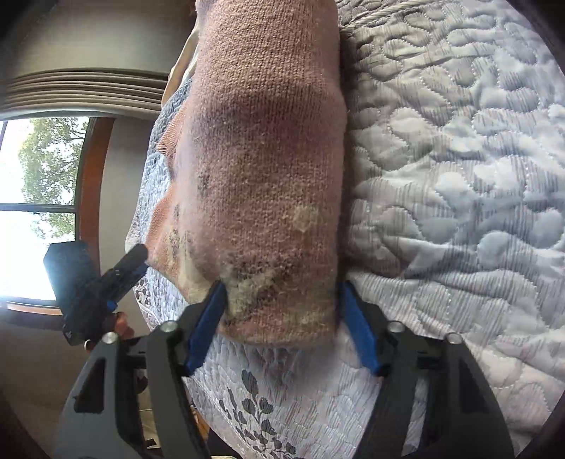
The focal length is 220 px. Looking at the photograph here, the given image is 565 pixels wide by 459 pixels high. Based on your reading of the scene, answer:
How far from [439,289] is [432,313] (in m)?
0.01

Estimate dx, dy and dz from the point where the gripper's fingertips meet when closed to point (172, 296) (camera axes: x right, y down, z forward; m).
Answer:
(-0.204, 0.082, 0.218)

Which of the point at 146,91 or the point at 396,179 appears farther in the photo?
the point at 146,91

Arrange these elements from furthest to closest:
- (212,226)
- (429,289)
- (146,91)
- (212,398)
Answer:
(146,91)
(212,398)
(212,226)
(429,289)

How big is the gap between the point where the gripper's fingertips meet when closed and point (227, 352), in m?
0.13

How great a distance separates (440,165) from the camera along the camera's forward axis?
7.5cm

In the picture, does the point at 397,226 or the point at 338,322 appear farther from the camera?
the point at 338,322

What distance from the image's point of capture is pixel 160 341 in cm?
6.4

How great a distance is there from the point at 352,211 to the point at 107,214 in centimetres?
146.6

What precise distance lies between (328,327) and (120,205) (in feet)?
4.74

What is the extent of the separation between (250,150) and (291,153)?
0.02m

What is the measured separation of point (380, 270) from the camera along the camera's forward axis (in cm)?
10.4

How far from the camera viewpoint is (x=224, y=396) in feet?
0.70

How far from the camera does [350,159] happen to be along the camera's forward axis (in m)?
0.12

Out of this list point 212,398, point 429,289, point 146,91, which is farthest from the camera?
point 146,91

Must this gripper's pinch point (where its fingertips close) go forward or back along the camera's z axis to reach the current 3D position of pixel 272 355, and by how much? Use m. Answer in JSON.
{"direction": "forward", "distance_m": 0.023}

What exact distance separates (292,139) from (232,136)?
28 mm

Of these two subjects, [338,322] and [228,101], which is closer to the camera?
[228,101]

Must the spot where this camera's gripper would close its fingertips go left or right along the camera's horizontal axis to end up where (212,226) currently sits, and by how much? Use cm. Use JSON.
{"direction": "left", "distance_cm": 3.7}

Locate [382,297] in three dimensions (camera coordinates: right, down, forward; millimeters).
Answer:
(51, 34, 100)

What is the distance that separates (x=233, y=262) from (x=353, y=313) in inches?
2.50

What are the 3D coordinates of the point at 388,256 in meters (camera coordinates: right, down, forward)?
(0.052, 0.012, 0.098)

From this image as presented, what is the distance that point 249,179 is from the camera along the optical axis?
0.10m

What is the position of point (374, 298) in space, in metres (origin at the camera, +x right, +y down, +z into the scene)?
(0.048, 0.035, 0.103)

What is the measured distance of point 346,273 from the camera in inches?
4.67

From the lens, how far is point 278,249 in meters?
0.10

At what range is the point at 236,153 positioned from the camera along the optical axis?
93 mm
